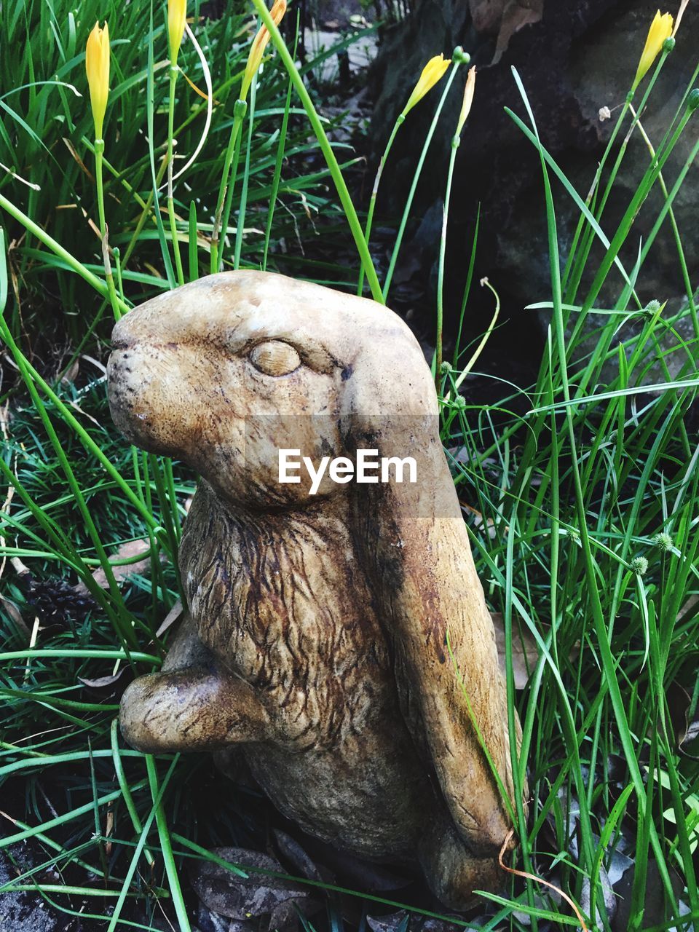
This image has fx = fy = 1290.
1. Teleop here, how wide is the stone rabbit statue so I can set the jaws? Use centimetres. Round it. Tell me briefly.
Maybe 17 cm.
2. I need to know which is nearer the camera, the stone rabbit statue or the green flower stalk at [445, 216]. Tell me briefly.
Going with the stone rabbit statue.
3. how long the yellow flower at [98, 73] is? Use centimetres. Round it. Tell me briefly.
Looks like 5 cm.
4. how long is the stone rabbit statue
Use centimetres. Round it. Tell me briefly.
close to 31 cm
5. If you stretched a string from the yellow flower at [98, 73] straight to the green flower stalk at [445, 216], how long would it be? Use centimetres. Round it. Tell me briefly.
Around 21 cm.
